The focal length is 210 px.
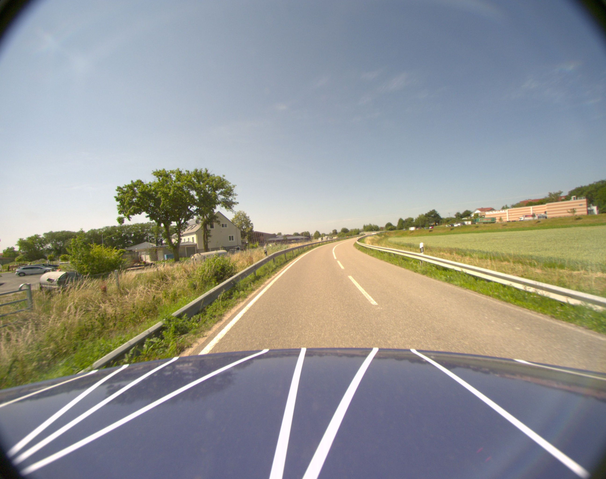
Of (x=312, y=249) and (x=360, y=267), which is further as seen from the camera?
(x=312, y=249)

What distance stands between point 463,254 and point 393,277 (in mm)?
13778

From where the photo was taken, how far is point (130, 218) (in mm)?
29998

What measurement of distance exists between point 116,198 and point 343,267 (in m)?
34.0

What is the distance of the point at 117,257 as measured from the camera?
811 inches

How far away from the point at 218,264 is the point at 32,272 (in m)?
45.8

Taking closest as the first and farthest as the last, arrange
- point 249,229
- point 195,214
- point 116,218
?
point 116,218 → point 195,214 → point 249,229

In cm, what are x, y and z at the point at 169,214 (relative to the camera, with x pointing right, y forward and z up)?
(-2045, 3242, 421)

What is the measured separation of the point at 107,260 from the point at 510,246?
37058 mm

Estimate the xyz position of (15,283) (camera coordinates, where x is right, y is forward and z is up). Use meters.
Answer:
(-33.68, 24.84, -4.80)

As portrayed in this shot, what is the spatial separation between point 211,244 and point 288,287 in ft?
154

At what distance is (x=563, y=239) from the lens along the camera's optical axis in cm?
2100

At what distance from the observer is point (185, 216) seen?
33851mm

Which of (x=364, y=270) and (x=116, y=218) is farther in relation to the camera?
(x=116, y=218)

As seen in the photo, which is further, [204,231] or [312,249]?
[204,231]

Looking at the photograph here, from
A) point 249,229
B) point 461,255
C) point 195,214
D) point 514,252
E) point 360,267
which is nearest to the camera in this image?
point 360,267

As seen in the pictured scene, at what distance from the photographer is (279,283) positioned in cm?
812

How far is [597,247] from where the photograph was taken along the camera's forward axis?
1441 centimetres

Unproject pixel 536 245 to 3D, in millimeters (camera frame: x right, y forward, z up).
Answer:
(20341, 18649, -310)

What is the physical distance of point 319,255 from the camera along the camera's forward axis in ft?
67.3

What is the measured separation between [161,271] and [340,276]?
8.62 metres

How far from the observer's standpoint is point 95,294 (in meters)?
7.43

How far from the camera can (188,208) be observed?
34574 mm
